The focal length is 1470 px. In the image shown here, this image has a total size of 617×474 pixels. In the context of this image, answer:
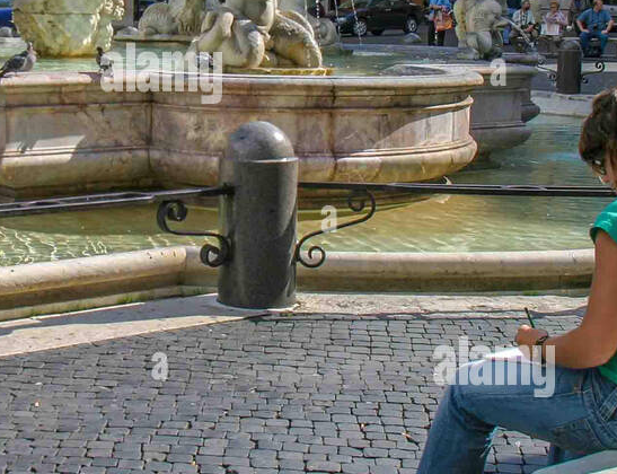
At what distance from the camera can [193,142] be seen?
9.04 m

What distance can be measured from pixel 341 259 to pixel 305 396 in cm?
173

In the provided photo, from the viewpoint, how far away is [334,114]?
905 cm

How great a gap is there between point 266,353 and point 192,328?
50 cm

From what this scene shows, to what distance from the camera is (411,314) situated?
696 centimetres

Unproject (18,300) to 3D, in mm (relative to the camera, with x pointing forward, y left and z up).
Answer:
(6564, 1304, -291)

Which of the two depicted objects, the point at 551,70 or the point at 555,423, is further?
the point at 551,70

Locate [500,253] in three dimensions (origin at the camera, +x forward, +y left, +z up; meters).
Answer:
(7.49, -0.95, -0.08)

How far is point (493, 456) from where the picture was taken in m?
5.07

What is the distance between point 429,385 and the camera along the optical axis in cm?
582

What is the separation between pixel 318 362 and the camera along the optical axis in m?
6.05

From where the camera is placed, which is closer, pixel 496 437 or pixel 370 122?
pixel 496 437

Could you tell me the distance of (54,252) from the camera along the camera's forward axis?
784 centimetres

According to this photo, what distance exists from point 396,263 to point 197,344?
142cm

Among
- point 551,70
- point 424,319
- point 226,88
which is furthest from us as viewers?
point 551,70

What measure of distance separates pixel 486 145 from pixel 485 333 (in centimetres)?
583

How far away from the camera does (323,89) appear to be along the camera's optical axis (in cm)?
890

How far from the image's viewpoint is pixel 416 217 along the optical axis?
9.52 metres

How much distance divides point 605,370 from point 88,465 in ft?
5.73

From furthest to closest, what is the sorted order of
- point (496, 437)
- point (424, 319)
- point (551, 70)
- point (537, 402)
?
point (551, 70)
point (424, 319)
point (496, 437)
point (537, 402)

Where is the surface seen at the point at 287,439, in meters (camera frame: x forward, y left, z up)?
(5.10, 0.08, -0.69)

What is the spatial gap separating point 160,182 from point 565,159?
14.7ft

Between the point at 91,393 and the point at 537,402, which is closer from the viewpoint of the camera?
the point at 537,402
